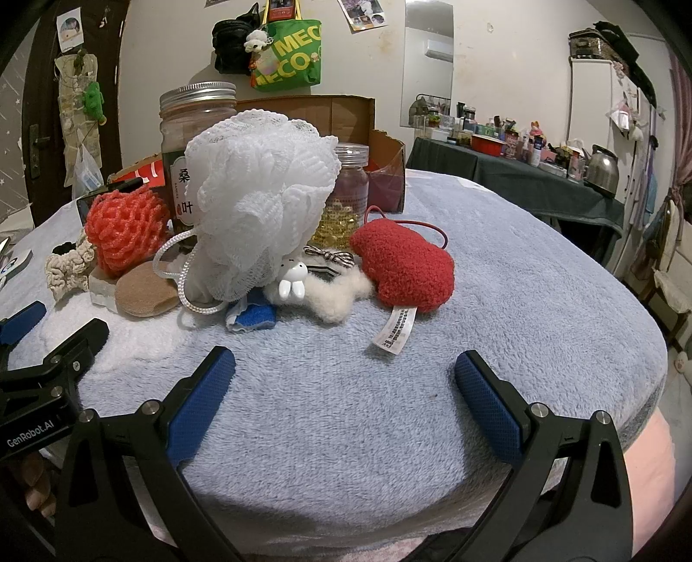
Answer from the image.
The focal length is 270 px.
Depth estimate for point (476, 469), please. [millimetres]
65

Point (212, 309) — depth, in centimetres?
11.8

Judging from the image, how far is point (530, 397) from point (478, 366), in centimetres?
3.7

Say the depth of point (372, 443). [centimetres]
7.8

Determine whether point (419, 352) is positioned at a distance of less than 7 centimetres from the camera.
no

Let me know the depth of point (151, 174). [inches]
12.4

